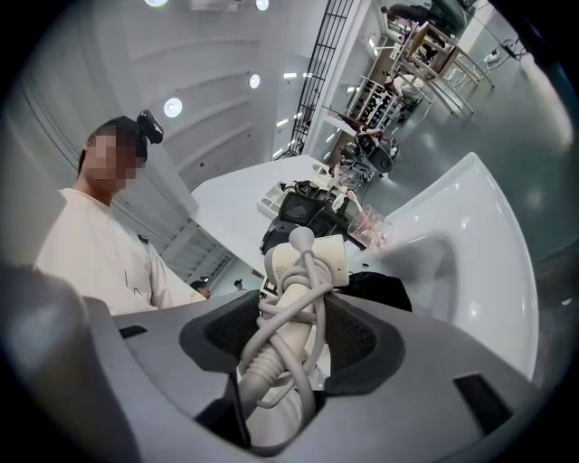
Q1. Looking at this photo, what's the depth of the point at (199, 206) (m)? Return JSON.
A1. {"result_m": 2.18}

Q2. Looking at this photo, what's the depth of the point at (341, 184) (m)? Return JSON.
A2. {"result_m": 3.24}

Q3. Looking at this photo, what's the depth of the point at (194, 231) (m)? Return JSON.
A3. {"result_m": 2.46}

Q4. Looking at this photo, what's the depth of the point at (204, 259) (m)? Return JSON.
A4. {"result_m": 3.52}

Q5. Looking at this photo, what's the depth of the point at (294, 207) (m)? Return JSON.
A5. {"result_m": 1.46}

